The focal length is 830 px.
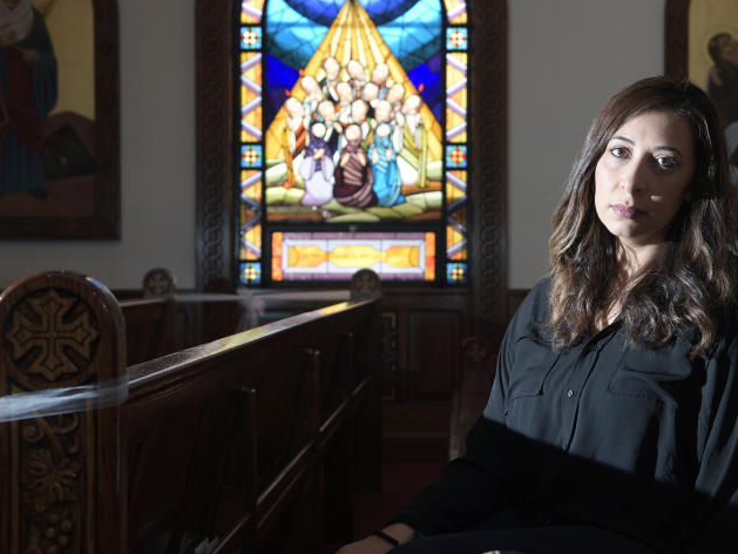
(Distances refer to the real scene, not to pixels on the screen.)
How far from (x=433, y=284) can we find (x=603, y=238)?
14.1ft

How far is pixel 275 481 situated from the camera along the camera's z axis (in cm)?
251

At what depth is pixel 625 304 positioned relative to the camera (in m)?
1.48

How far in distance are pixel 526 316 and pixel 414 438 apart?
13.1 ft

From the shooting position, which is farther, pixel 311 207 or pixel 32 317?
pixel 311 207

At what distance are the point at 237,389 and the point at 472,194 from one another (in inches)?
164

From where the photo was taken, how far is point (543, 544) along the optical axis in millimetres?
1299

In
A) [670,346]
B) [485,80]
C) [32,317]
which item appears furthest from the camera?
[485,80]

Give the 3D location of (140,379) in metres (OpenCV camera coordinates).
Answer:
(-0.37, 0.16, 1.36)

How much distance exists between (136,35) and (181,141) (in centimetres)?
82

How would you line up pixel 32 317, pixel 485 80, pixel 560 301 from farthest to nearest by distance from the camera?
pixel 485 80, pixel 560 301, pixel 32 317

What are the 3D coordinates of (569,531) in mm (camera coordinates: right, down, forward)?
(327, 413, 1345)

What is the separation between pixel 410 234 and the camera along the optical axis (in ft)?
19.7

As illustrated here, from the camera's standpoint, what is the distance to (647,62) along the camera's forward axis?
579 centimetres

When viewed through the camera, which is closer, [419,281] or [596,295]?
[596,295]

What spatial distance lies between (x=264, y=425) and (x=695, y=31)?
15.5 feet

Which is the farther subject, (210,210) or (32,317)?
(210,210)

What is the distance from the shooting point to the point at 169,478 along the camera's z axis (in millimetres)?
1687

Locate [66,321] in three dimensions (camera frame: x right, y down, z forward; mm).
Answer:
(-413, 60, 1165)

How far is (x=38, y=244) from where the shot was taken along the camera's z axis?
241 inches

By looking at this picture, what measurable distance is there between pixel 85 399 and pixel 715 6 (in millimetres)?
5753

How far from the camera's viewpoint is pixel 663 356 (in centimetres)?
139

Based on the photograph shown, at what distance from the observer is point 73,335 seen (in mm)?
1166
